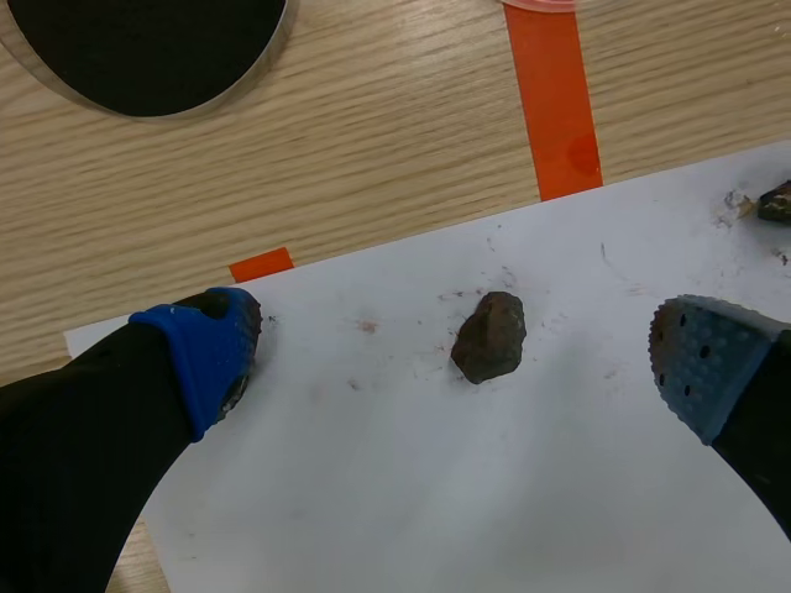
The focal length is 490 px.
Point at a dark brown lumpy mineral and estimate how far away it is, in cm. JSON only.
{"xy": [487, 349], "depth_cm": 14.5}
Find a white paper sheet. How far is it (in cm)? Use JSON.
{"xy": [366, 472], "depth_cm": 17.4}
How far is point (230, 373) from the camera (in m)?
0.107
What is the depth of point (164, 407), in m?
0.086
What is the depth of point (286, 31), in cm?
14.2
